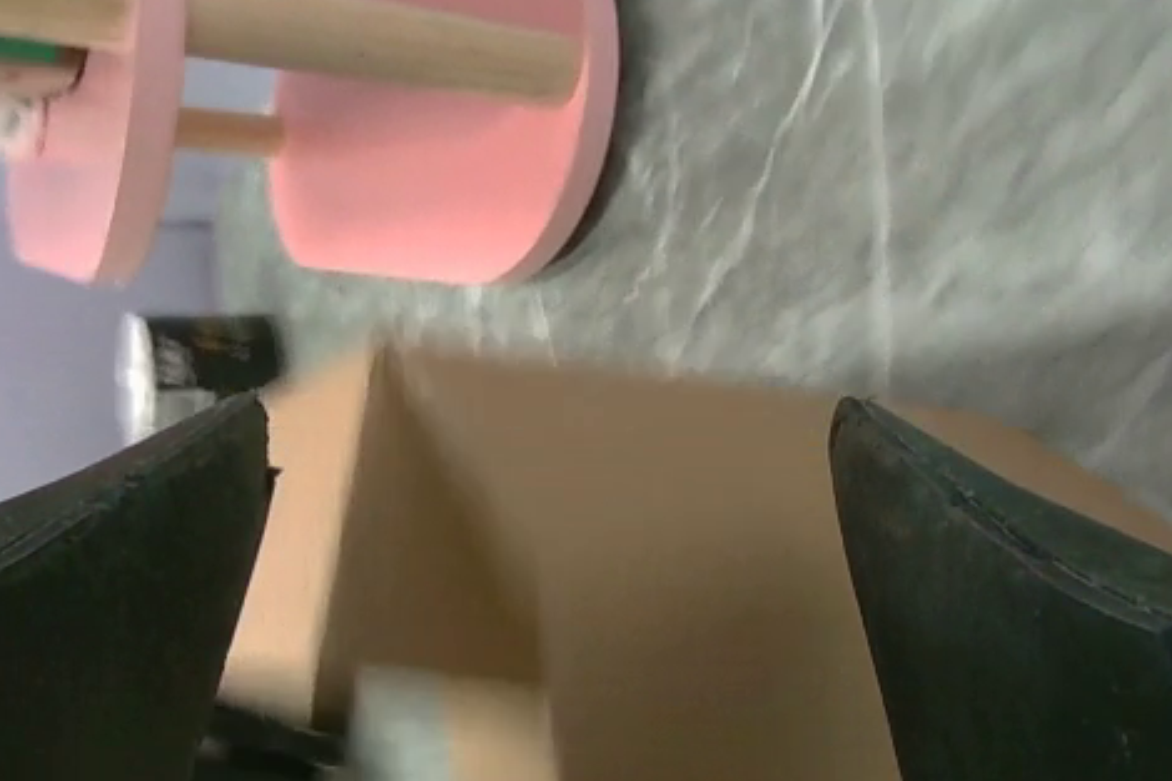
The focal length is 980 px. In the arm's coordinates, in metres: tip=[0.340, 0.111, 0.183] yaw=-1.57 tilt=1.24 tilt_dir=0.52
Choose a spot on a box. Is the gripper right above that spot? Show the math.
Box: at (714, 657)
Where the gripper would land: (1120, 410)
Error right in the picture ≈ 0.011 m (measured in the arm's xy plane; from this camera angle, the point appears left of the landing spot)
Error up in the picture ≈ -0.036 m
Picture right, in the arm's axes = (cos(yaw), sin(yaw)) = (cos(-1.57), sin(-1.57)) = (0.001, -1.000)
Picture up, in the arm's axes = (-sin(yaw), cos(yaw)) = (1.000, 0.001)
Move = error right * picture right + error up * picture up = 0.011 * (0.001, -1.000) + (-0.036) * (1.000, 0.001) = (-0.036, -0.011) m
Target = tip + move = (0.340, 0.111) + (-0.036, -0.011) = (0.304, 0.100) m
Length of the move = sqrt((-0.036)^2 + (-0.011)^2) = 0.038 m
Lined up (within 0.02 m)? 0.038 >= 0.02, so no
